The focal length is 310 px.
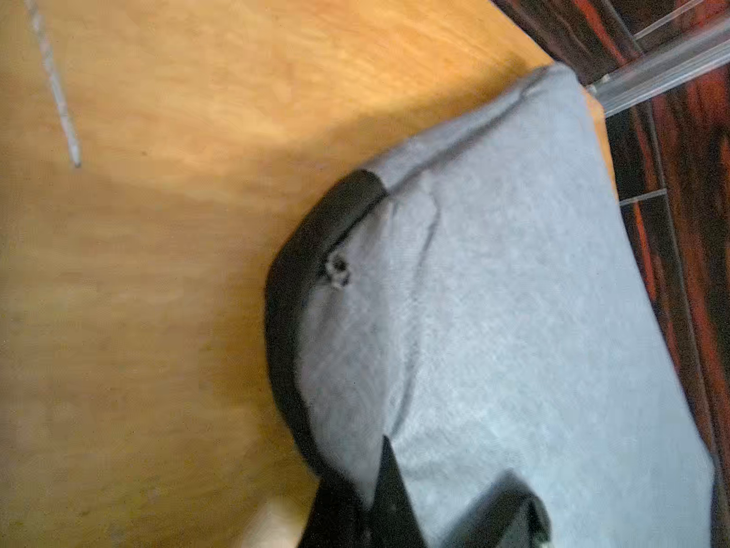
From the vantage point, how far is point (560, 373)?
151 mm

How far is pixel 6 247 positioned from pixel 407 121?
0.15 meters

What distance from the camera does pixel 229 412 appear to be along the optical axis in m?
0.09

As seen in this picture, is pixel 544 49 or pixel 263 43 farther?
pixel 544 49

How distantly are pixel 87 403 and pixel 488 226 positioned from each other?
0.460 ft

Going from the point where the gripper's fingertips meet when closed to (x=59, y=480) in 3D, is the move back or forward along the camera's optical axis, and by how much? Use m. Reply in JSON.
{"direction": "back", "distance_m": 0.032}

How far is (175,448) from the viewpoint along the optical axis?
7.7 centimetres

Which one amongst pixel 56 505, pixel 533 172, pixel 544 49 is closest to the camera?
pixel 56 505

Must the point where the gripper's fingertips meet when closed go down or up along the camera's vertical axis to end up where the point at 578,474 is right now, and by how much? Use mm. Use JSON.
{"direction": "down", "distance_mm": 39}

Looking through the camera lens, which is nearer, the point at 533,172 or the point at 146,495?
the point at 146,495

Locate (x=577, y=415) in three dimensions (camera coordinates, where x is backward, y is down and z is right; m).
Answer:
(-0.156, 0.065, 0.104)

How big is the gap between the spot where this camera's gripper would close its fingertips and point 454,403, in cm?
4.0

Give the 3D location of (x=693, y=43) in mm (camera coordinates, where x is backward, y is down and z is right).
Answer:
(-345, -230, 349)

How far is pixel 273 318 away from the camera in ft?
0.31

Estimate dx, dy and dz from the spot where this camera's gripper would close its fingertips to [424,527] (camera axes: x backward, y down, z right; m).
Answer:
(-0.011, 0.031, 0.025)

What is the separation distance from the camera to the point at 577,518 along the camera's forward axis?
5.82 inches

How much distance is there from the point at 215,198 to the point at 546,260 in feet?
0.49

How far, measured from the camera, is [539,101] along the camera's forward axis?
0.18 meters

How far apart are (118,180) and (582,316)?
8.18 inches

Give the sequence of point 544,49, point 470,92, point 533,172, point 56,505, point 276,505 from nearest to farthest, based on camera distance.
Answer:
point 56,505, point 276,505, point 533,172, point 470,92, point 544,49

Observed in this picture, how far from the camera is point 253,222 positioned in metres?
0.10

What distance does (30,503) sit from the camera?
6.0cm

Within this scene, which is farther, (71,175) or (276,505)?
(276,505)

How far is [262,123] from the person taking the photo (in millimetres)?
104

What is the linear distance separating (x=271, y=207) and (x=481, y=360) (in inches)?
3.64

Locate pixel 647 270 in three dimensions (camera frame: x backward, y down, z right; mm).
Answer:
(-408, -5, 357)

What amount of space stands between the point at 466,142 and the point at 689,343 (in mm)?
428
